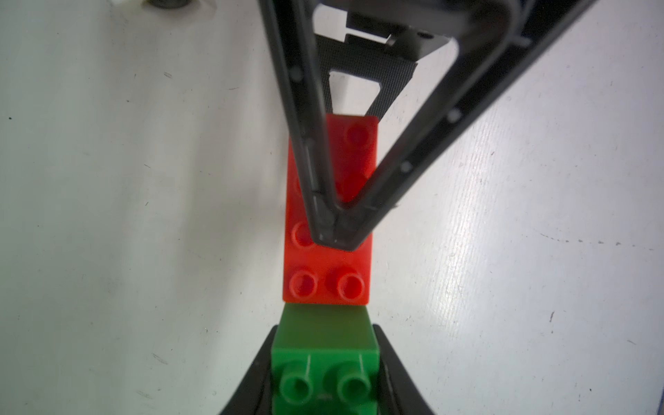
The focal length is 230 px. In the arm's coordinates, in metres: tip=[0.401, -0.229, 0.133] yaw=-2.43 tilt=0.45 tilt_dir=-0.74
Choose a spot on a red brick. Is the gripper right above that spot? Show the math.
Red brick: at (328, 273)
Spot straight below the gripper: (328, 336)
Offset right in the image ≈ 0.000 m
Offset up in the image ≈ 0.028 m
Image right, in the arm's axes = (cos(yaw), sin(yaw)) = (cos(-2.43), sin(-2.43)) = (-0.757, -0.653)
Image up, in the arm's axes = (-sin(yaw), cos(yaw)) = (0.653, -0.757)
Move = offset right · image right + offset up · image up = 0.000 · (-0.757, -0.653) + 0.028 · (0.653, -0.757) = (0.018, -0.021) m
New position = tip + move = (0.401, -0.229) + (0.018, -0.021) = (0.419, -0.250) m
Distance to move = √(0.018² + (-0.021)²) = 0.028 m
Lined up (within 0.02 m)? 0.028 ≥ 0.02, so no
